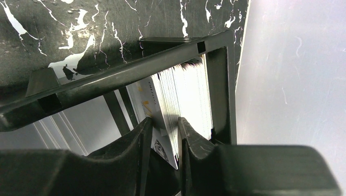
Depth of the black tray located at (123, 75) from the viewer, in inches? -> Its depth is about 4 inches.
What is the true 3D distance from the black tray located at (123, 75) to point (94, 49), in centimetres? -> roughly 8 centimetres
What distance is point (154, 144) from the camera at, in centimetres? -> It's about 16 centimetres away.
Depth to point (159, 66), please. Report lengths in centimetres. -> 10 centimetres or so.
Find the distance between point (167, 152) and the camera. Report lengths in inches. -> 6 inches.
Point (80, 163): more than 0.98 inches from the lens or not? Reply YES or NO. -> YES
